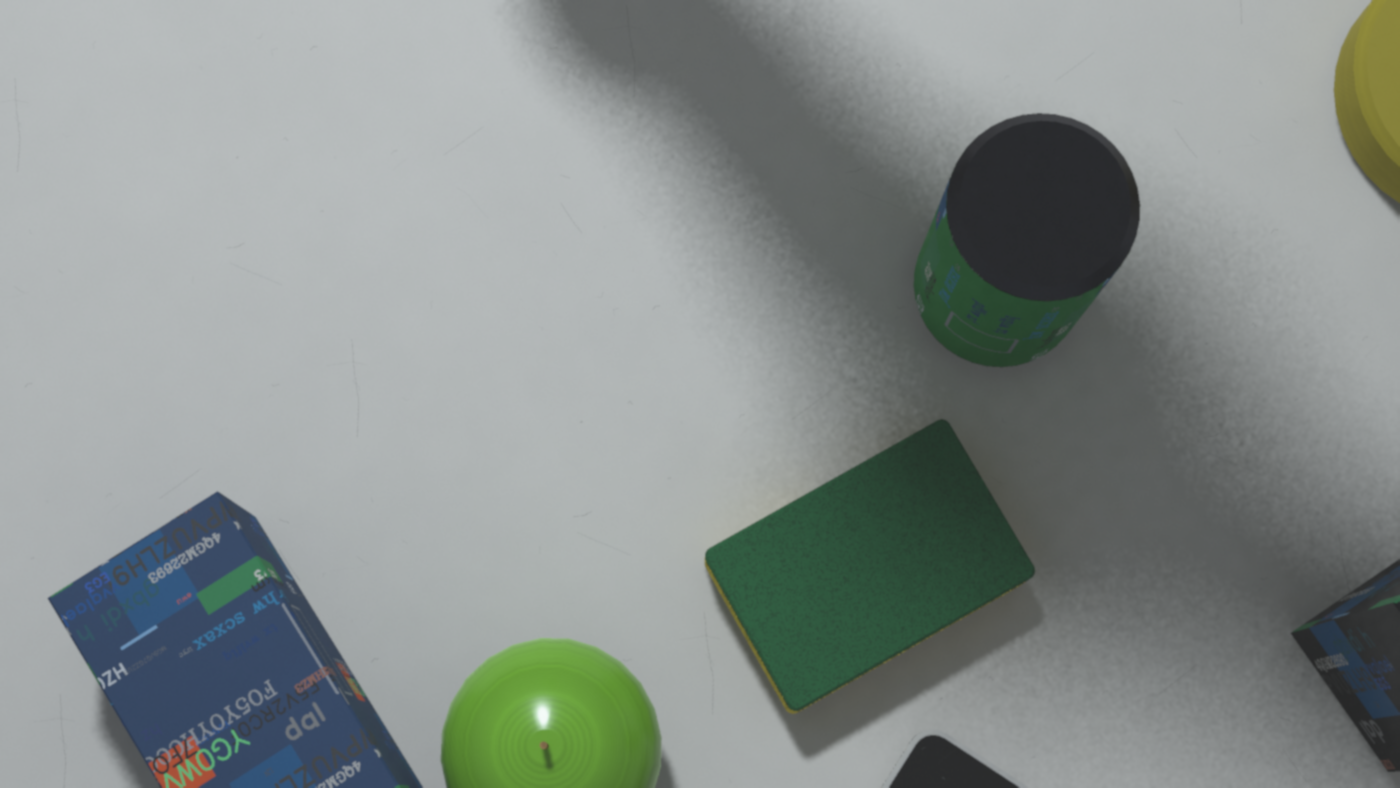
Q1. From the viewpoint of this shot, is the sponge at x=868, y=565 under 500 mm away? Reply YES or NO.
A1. NO

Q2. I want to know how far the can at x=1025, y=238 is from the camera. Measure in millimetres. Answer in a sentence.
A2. From where the picture was taken, the can at x=1025, y=238 is about 746 mm away.

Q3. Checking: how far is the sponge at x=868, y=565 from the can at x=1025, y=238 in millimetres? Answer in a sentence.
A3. From the sponge at x=868, y=565 to the can at x=1025, y=238 it is 145 mm.

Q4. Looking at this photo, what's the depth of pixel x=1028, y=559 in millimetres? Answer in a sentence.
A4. In this image, the depth of pixel x=1028, y=559 is roughly 821 mm.

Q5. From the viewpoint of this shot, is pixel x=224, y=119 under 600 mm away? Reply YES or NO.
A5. NO

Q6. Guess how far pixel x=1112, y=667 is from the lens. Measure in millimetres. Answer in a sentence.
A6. Relative to the camera, pixel x=1112, y=667 sits at a depth of 841 mm.

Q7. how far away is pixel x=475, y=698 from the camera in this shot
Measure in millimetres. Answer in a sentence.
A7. Measured from the camera, pixel x=475, y=698 is 777 mm away.

